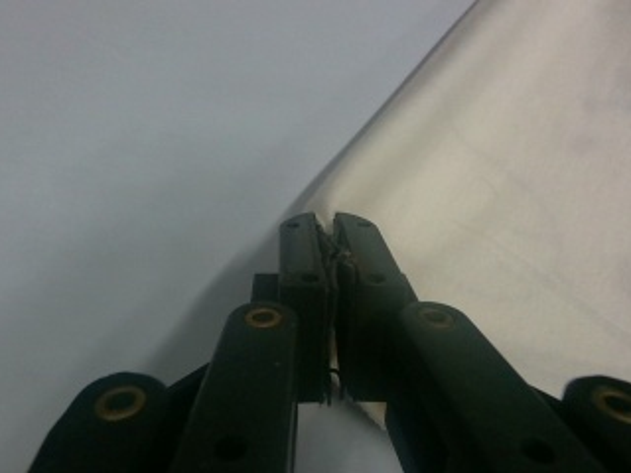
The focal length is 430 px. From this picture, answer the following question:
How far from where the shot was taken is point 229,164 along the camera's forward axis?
0.437 ft

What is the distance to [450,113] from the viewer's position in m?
0.166

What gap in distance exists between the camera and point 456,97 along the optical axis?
0.553 feet

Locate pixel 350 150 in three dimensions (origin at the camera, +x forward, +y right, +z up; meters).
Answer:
(0.141, 0.011, 0.028)

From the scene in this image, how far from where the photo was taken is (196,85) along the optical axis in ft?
0.474

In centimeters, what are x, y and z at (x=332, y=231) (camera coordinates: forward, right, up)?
(12.2, 0.5, 0.1)

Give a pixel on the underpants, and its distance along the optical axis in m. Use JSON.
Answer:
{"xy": [557, 198], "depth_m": 0.171}

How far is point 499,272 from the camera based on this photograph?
5.78 inches

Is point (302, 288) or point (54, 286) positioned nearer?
point (302, 288)

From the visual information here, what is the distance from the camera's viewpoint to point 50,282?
0.356 ft

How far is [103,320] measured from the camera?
10.7 cm

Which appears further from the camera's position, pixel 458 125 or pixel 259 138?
pixel 458 125

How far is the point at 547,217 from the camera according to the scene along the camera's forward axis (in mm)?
166

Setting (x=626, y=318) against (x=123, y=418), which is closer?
(x=123, y=418)

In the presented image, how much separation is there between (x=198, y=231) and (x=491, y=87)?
0.430ft

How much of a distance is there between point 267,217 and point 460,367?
0.077 meters

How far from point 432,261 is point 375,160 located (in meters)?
0.037

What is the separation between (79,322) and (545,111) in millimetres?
187
